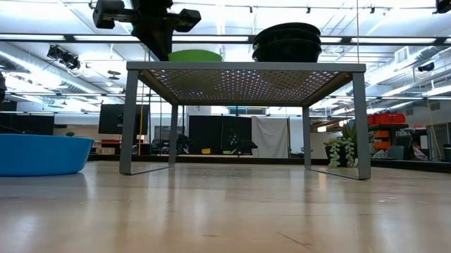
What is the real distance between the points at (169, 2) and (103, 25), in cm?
11.5
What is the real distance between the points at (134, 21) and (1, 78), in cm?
26.3
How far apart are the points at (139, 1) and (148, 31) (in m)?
0.049
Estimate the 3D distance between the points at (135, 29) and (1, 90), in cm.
26.5
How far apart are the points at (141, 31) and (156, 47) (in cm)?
3.8
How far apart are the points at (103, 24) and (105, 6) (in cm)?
5.5
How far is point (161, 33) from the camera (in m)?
0.411
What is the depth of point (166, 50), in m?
0.405
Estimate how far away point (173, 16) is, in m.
0.427
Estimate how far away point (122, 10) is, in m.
0.338
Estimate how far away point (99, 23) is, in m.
0.349
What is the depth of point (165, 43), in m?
0.404
